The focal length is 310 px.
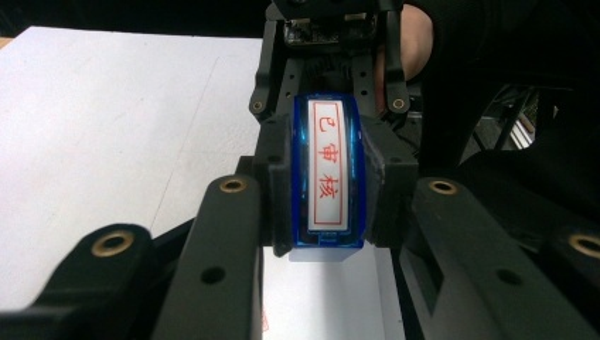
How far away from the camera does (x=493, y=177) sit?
302 millimetres

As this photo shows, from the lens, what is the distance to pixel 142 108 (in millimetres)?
356

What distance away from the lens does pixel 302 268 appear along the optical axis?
239 millimetres

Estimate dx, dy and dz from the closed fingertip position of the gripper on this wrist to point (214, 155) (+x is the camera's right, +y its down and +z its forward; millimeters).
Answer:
(-92, -11, 206)

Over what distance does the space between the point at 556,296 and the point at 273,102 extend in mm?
147

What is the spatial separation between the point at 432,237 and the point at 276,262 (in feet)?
0.624

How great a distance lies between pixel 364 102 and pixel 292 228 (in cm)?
9.1

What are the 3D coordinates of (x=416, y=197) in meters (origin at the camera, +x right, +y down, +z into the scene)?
(0.029, 0.007, 0.077)

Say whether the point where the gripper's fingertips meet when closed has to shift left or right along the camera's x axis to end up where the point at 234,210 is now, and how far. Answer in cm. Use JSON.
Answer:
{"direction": "left", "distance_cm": 1.9}

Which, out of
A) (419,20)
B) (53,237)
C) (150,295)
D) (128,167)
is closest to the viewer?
(150,295)

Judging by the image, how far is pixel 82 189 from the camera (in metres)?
0.279

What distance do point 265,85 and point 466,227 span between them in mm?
132

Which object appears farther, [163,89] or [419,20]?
[163,89]

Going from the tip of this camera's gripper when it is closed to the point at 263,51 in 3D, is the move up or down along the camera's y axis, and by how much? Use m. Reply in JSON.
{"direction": "up", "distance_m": 0.061}

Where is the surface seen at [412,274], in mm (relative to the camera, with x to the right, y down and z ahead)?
(29, 26, 78)

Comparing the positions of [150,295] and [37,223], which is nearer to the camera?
[150,295]

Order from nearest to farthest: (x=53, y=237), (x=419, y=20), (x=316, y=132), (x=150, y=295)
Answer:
(x=150, y=295) → (x=316, y=132) → (x=419, y=20) → (x=53, y=237)

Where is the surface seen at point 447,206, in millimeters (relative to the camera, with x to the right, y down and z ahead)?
(34, 8, 70)

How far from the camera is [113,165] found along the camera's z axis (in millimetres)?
299

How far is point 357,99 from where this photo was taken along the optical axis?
15.5cm

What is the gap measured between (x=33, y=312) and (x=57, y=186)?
0.992 ft

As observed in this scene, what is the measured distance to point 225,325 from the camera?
0.044 metres

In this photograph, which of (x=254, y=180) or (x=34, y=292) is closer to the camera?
(x=254, y=180)

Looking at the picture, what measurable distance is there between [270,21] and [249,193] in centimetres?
13.3

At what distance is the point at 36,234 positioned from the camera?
24.8 cm

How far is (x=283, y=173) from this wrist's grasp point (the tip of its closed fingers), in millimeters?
29

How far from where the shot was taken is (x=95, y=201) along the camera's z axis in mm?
271
